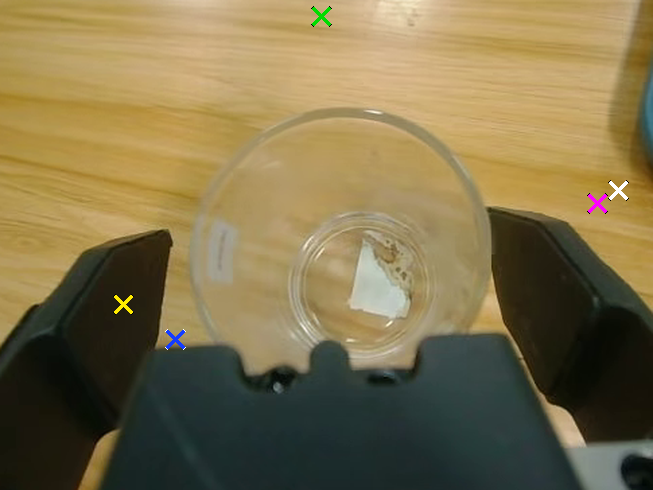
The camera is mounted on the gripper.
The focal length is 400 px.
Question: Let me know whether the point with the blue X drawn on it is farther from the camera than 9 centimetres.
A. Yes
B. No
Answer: A. Yes

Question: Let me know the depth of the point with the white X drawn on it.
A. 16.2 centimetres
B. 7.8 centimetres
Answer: A. 16.2 centimetres

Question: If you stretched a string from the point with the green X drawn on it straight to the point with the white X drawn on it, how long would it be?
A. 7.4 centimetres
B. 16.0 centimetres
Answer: B. 16.0 centimetres

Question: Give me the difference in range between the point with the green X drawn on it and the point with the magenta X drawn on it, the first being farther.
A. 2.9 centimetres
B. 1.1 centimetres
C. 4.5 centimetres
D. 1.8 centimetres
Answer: C. 4.5 centimetres

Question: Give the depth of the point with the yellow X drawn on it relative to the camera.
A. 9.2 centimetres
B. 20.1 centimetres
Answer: A. 9.2 centimetres

